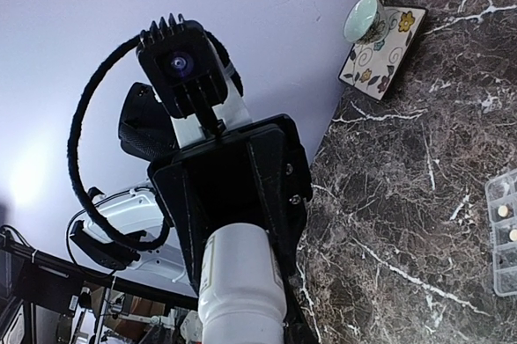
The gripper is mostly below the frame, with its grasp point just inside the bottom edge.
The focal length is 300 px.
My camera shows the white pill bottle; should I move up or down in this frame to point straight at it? up
